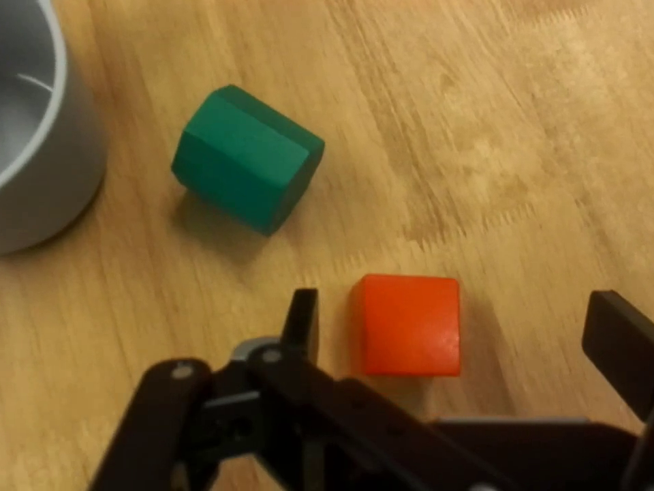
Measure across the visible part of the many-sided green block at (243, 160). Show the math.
Real size ≈ 3.7 cm
Opposite edges: (216, 205), (275, 110)
Apparent size = √((275 - 216)² + (205 - 110)²) = 112 px
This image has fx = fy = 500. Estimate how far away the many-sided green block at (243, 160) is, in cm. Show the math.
Distance = focal length · real size / apparent size = 500 · 3.7 / 112 = 16.5 cm
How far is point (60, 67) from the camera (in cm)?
13.1
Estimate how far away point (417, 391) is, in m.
0.19
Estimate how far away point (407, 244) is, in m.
0.20
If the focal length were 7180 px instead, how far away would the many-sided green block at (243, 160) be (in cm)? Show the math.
Distance = focal length · real size / apparent size = 7180 · 3.7 / 112 = 237.2 cm
